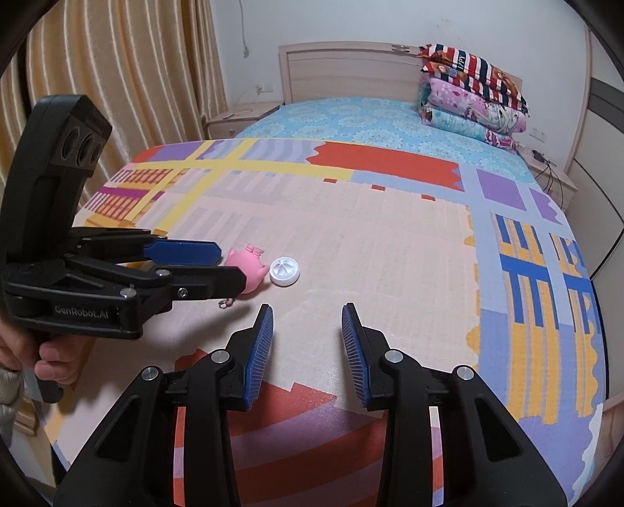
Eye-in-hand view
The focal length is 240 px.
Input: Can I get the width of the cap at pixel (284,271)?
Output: About 2.0 cm.
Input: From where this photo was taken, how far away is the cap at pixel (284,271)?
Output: About 16.1 cm.
